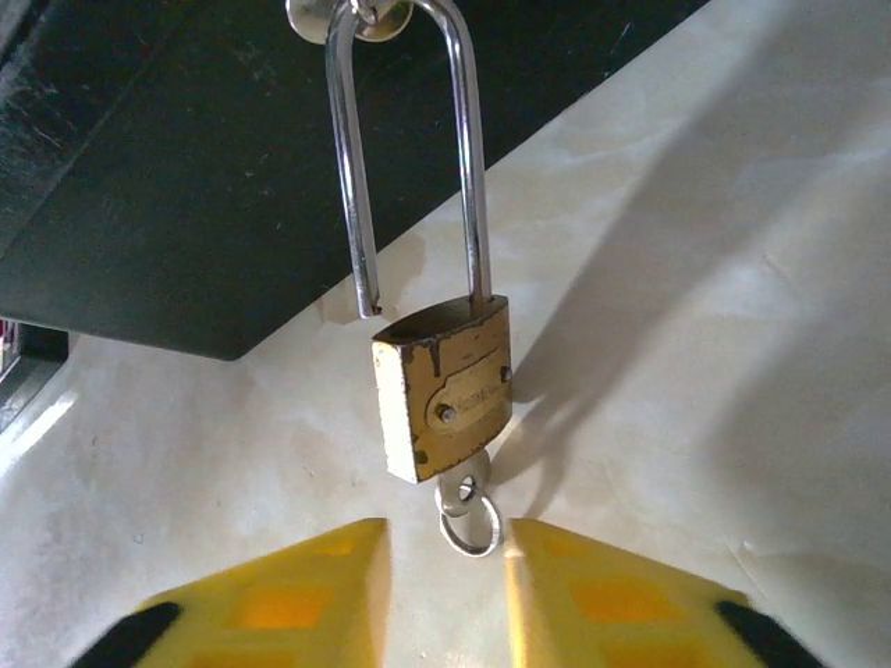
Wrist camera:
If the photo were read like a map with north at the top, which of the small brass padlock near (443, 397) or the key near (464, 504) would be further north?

the small brass padlock

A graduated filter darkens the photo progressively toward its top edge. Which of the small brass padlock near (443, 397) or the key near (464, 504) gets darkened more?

the small brass padlock

